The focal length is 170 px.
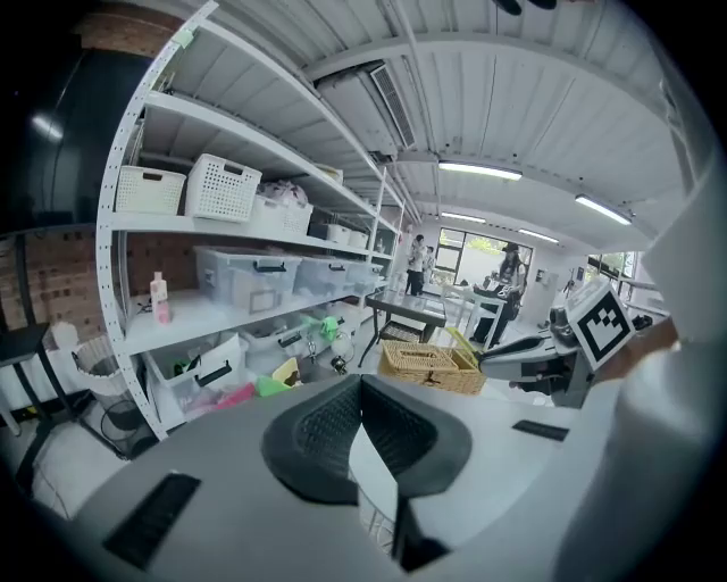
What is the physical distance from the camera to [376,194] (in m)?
2.30

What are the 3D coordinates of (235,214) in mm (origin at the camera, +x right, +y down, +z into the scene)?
(-485, -300, 542)

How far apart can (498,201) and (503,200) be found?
156 mm

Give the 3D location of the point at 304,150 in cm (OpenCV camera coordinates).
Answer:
(-52.5, -132.0, 129.1)

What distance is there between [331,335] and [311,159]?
173.1 cm

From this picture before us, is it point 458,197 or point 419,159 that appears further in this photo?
point 458,197

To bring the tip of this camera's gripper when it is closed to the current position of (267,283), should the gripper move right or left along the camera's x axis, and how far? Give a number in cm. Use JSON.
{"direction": "left", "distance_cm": 46.3}

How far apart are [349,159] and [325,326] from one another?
151.5cm

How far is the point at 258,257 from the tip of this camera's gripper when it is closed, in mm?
747

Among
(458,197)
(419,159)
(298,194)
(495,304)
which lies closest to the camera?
(298,194)

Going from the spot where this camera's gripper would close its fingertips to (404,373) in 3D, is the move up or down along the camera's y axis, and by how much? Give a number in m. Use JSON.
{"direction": "down", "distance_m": 0.129}

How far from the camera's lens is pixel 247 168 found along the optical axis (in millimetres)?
498

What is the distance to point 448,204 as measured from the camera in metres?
3.80

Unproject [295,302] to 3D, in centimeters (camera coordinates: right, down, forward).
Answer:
(-41.3, 7.1, 104.0)

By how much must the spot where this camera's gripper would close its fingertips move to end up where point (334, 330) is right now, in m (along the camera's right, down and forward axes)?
(-0.208, 0.235, 1.142)

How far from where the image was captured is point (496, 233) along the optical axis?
4.46 m

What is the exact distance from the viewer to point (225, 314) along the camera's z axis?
671mm

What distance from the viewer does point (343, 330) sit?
53.23 inches

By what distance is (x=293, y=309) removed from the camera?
1037mm

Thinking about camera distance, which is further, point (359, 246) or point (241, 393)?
point (359, 246)

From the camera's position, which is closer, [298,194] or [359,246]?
[298,194]

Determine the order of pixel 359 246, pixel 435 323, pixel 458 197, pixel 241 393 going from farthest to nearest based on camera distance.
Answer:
1. pixel 458 197
2. pixel 359 246
3. pixel 435 323
4. pixel 241 393

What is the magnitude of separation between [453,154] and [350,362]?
130.57 inches

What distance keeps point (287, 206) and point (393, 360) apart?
911 millimetres

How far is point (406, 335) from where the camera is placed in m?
1.56

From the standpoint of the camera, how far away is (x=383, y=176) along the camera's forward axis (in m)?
1.69

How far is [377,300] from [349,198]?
2.796 feet
